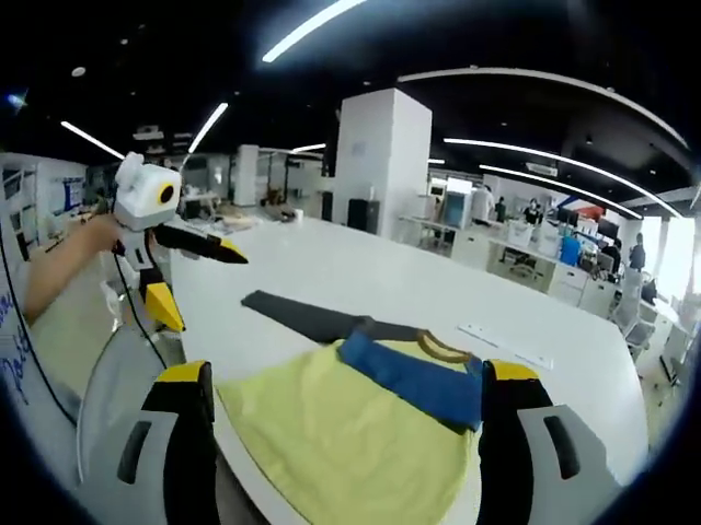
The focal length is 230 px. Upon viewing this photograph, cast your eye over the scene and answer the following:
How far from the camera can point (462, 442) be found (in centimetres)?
22.8

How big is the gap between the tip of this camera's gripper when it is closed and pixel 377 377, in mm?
286

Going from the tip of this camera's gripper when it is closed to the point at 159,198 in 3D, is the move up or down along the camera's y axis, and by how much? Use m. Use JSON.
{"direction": "up", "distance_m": 0.126}

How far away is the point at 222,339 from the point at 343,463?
13.43 inches

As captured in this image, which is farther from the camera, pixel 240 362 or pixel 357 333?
pixel 357 333

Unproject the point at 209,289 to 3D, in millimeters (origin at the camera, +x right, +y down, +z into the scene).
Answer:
(-412, 77, 610)

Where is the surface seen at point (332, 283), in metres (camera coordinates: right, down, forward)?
(-0.045, 0.064, 0.738)

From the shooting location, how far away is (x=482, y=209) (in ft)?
11.914

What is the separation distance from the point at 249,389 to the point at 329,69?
3.383 m

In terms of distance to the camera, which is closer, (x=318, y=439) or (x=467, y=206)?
(x=318, y=439)

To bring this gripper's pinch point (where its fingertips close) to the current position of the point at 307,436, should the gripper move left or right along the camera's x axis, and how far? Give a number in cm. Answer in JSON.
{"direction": "left", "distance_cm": 6.5}

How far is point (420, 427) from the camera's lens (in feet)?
0.884

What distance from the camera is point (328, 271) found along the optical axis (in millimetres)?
829

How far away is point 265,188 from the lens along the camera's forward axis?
21.776 feet

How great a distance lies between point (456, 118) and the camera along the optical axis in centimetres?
324.7

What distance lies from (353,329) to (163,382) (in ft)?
1.516

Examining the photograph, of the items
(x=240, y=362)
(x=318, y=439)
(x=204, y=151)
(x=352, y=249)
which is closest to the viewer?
(x=318, y=439)

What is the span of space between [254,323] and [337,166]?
3.379 meters

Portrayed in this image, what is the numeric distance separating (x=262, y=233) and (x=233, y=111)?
4.167 metres

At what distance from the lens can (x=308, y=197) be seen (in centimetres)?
645.4

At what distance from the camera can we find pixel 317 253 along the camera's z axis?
40.18 inches

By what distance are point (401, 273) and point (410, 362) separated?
1.624 feet

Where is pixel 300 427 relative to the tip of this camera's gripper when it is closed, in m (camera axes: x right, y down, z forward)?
(-0.076, 0.174, 0.134)

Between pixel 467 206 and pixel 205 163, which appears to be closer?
pixel 467 206

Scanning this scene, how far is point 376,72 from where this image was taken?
7.381 feet

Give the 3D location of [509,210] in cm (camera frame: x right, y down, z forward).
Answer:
(463.5, -151.7, 528.2)

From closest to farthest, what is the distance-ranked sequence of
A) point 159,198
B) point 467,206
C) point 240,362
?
point 159,198 < point 240,362 < point 467,206
